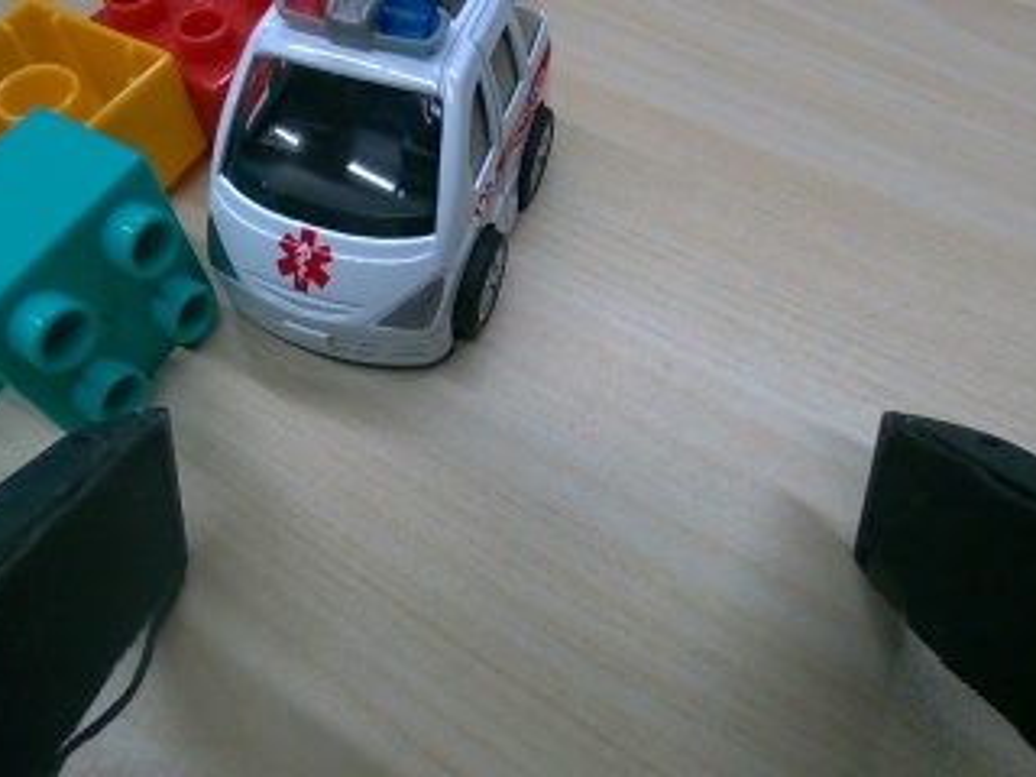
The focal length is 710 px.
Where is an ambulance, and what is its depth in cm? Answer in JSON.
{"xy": [390, 179], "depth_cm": 9.3}
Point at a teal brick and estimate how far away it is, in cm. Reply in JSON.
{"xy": [14, 267], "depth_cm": 8.1}
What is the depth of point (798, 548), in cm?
9.7
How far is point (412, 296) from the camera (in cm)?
9.7
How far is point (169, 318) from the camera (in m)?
0.10
